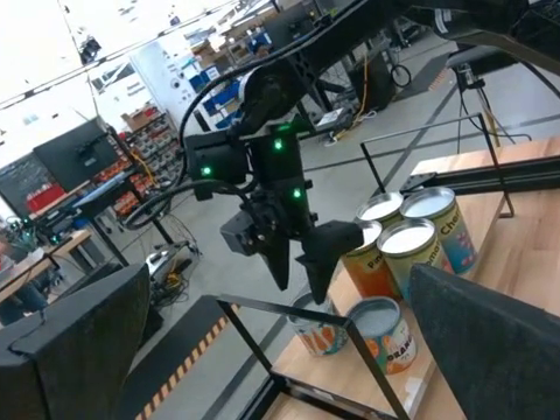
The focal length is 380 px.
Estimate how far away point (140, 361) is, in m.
2.415
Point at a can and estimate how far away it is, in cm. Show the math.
Pixel: (432, 204)
Edges: (418, 193), (476, 256)
Size in pixels = sqrt((476 - 418)**2 + (256 - 193)**2) = 86 px
True size ~ 10.6 cm
Depth = focal length * true size / size in pixels = 380 * 10.6 / 86 = 46.8 cm
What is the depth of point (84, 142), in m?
3.127
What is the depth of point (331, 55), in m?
0.401
